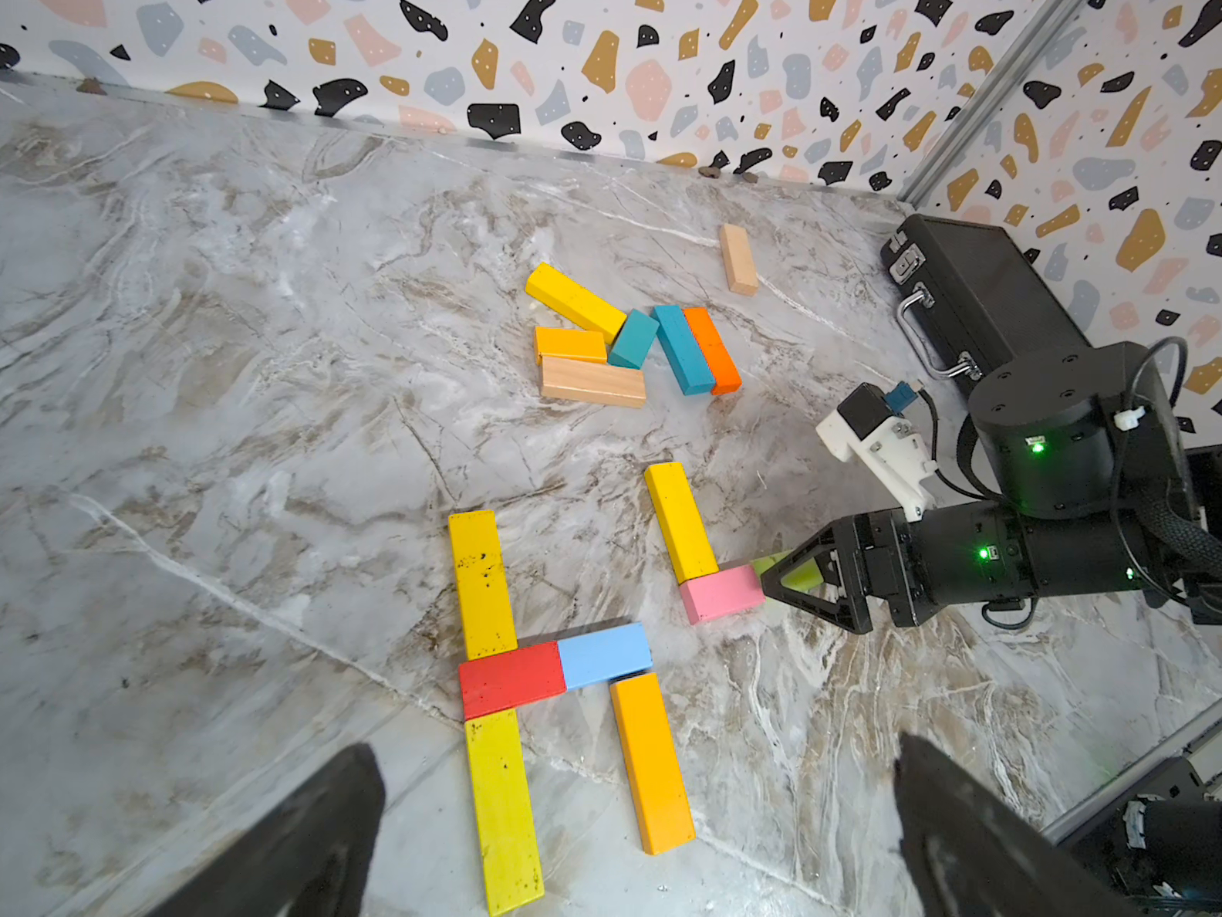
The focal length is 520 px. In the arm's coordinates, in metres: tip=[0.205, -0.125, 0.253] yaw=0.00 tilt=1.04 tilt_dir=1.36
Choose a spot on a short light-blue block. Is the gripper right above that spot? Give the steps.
Short light-blue block: pixel (606, 654)
Going straight down, the gripper lands at: (492, 791)
Offset right in the picture ≈ 0.062 m
Offset up in the picture ≈ 0.071 m
Picture right, in the arm's axes = (cos(yaw), sin(yaw)) = (cos(0.00), sin(0.00)) = (1.000, 0.000)
Picture up, in the arm's axes = (-sin(yaw), cos(yaw)) = (0.000, 1.000)
Move = offset right * picture right + offset up * picture up = 0.062 * (1.000, 0.000) + 0.071 * (0.000, 1.000) = (0.062, 0.071) m
New position = tip + move = (0.205, -0.125) + (0.062, 0.071) = (0.267, -0.054) m
Distance to move = sqrt(0.062^2 + 0.071^2) = 0.094 m
Lined up (within 0.02 m)? 0.094 >= 0.02, so no
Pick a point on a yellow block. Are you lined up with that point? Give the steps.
Yellow block: pixel (663, 809)
Going straight down, the gripper lands at: (492, 791)
Offset right in the picture ≈ 0.099 m
Offset up in the picture ≈ -0.009 m
Picture right, in the arm's axes = (cos(yaw), sin(yaw)) = (cos(0.00), sin(0.00)) = (1.000, 0.000)
Picture up, in the arm's axes = (-sin(yaw), cos(yaw)) = (0.000, 1.000)
Move = offset right * picture right + offset up * picture up = 0.099 * (1.000, 0.000) + (-0.009) * (0.000, 1.000) = (0.099, -0.009) m
New position = tip + move = (0.205, -0.125) + (0.099, -0.009) = (0.304, -0.134) m
Distance to move = sqrt(0.099^2 + (-0.009)^2) = 0.099 m
Lined up (within 0.02 m)? 0.099 >= 0.02, so no
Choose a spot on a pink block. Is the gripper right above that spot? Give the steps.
Pink block: pixel (724, 593)
Going straight down, the gripper lands at: (492, 791)
Offset right in the picture ≈ 0.151 m
Offset up in the picture ≈ 0.117 m
Picture right, in the arm's axes = (cos(yaw), sin(yaw)) = (cos(0.00), sin(0.00)) = (1.000, 0.000)
Picture up, in the arm's axes = (-sin(yaw), cos(yaw)) = (0.000, 1.000)
Move = offset right * picture right + offset up * picture up = 0.151 * (1.000, 0.000) + 0.117 * (0.000, 1.000) = (0.151, 0.117) m
New position = tip + move = (0.205, -0.125) + (0.151, 0.117) = (0.356, -0.008) m
Distance to move = sqrt(0.151^2 + 0.117^2) = 0.191 m
Lined up (within 0.02 m)? 0.191 >= 0.02, so no
